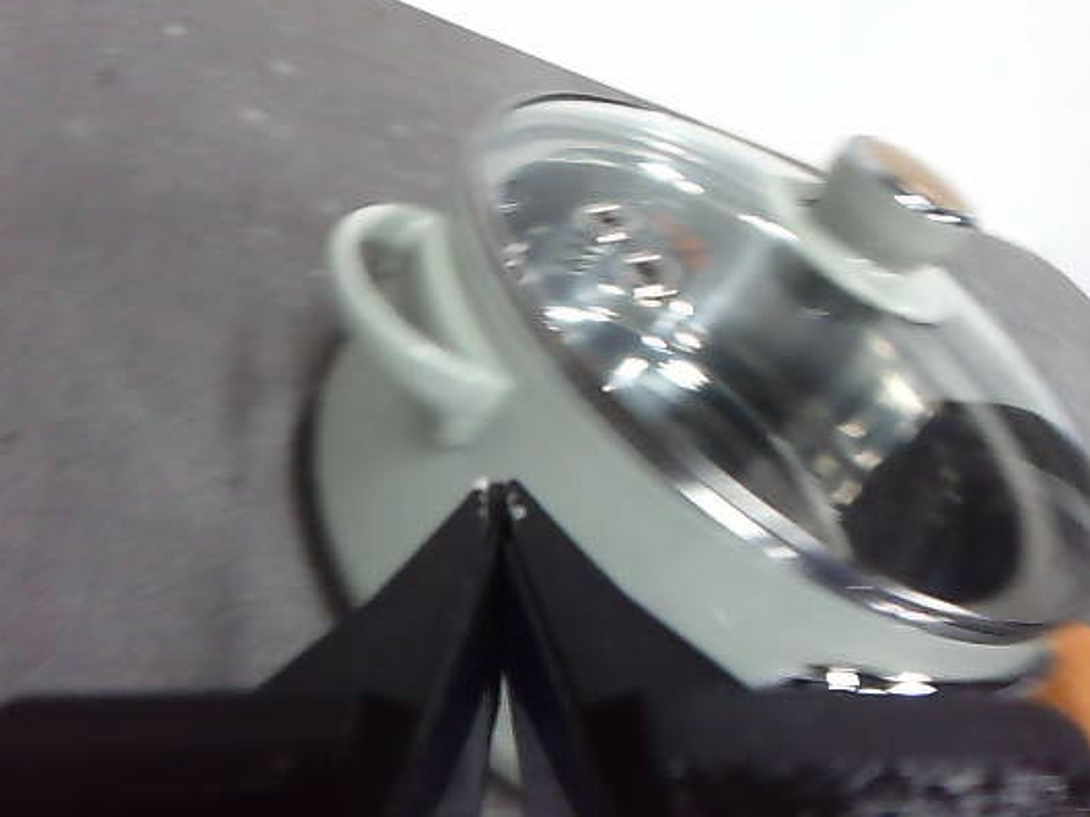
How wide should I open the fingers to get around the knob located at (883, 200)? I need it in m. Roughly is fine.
0.04
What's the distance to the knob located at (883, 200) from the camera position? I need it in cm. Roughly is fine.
27
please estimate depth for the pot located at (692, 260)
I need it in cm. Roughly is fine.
40
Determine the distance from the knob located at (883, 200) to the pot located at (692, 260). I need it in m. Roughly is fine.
0.13
